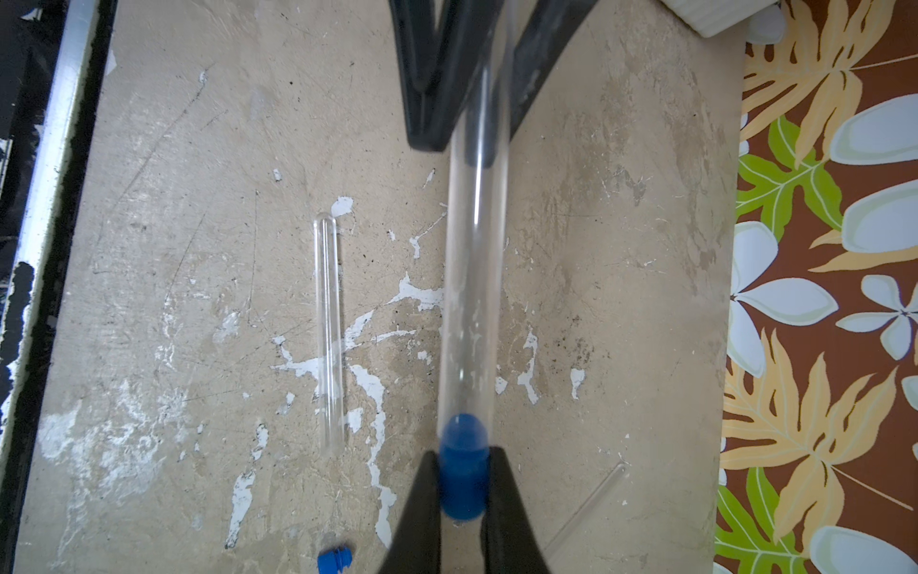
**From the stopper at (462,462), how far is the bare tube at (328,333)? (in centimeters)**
It's about 16.3 cm.

